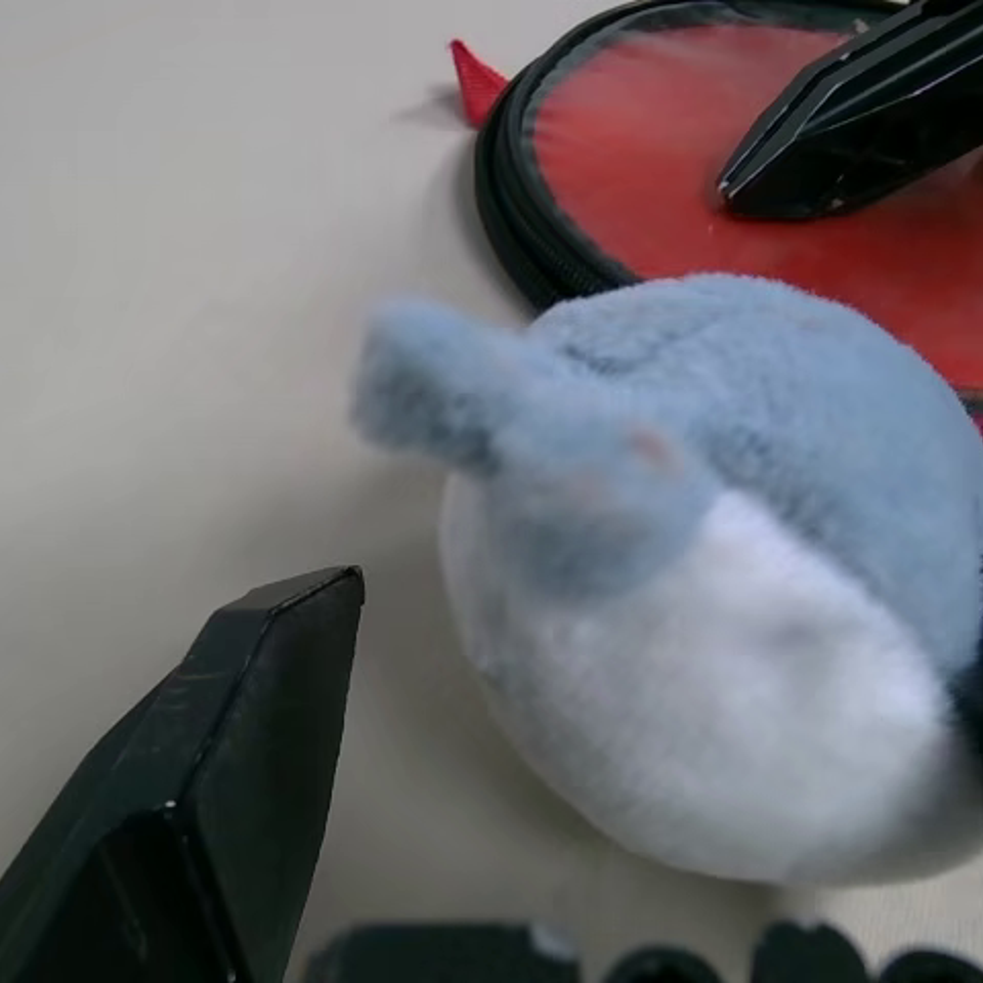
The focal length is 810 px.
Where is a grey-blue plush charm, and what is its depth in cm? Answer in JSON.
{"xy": [717, 576], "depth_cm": 7.4}
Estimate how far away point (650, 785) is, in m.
0.08
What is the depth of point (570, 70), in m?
0.21
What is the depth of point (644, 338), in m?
0.08
